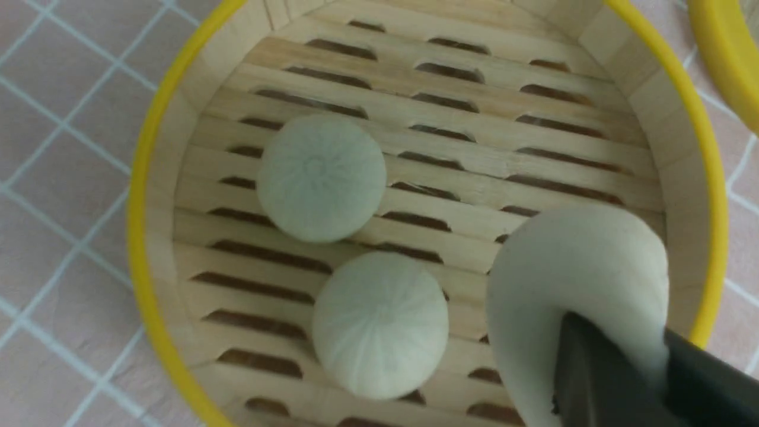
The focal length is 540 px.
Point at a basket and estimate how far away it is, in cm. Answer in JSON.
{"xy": [523, 99], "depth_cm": 24.7}
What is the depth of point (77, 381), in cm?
24.2
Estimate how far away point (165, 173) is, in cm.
22.1
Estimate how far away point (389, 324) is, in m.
0.193
